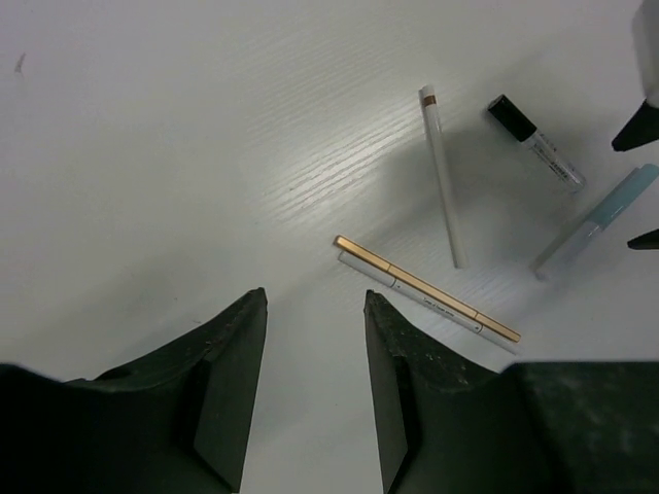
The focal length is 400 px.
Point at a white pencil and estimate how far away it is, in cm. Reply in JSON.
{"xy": [428, 103], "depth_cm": 27.2}
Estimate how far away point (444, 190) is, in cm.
27.8
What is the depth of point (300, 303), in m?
0.263
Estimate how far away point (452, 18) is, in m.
0.277
